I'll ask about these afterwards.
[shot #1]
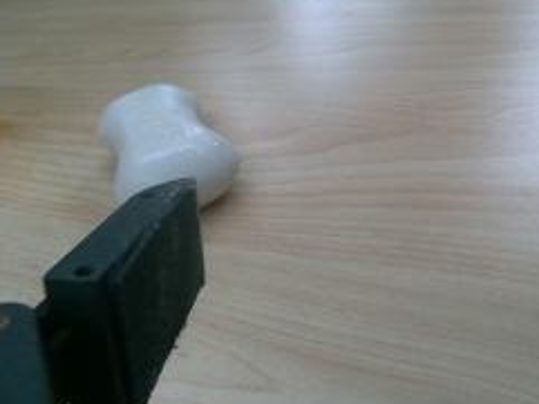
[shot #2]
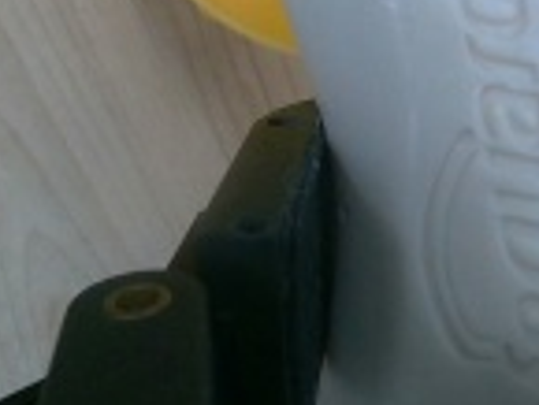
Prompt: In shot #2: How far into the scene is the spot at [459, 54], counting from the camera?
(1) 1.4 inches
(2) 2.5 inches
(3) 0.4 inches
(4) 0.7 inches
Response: (2) 2.5 inches

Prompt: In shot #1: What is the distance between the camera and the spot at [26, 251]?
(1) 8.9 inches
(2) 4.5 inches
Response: (1) 8.9 inches

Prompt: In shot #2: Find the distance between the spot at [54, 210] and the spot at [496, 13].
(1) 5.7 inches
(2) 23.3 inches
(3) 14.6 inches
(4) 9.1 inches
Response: (1) 5.7 inches

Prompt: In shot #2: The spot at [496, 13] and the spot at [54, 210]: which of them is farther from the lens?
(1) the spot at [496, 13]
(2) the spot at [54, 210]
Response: (2) the spot at [54, 210]

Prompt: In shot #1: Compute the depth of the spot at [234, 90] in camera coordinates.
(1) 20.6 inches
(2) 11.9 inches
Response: (2) 11.9 inches

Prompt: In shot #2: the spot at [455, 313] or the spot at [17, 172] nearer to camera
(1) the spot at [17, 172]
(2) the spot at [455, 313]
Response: (2) the spot at [455, 313]

